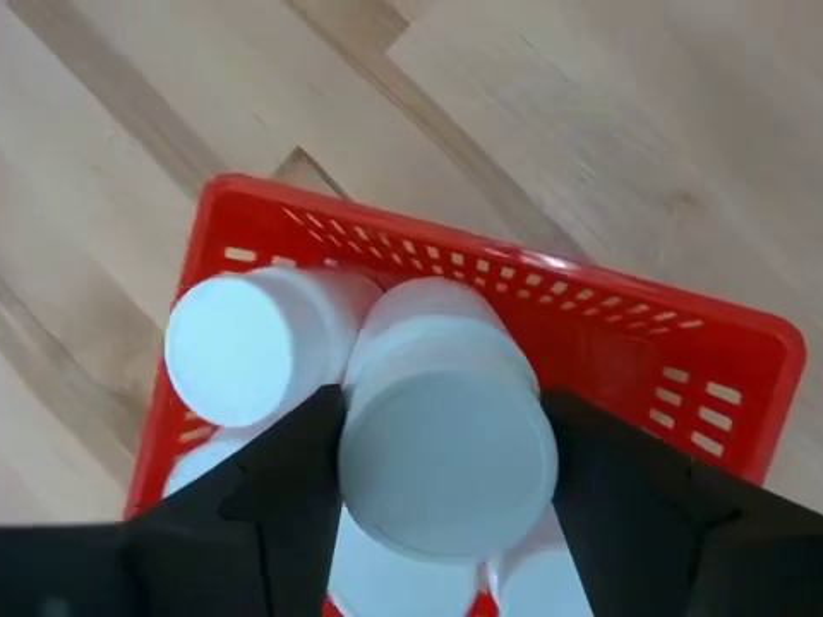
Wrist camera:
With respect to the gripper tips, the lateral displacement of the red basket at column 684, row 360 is 0.077 m right.
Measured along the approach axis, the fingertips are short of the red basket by 0.055 m.
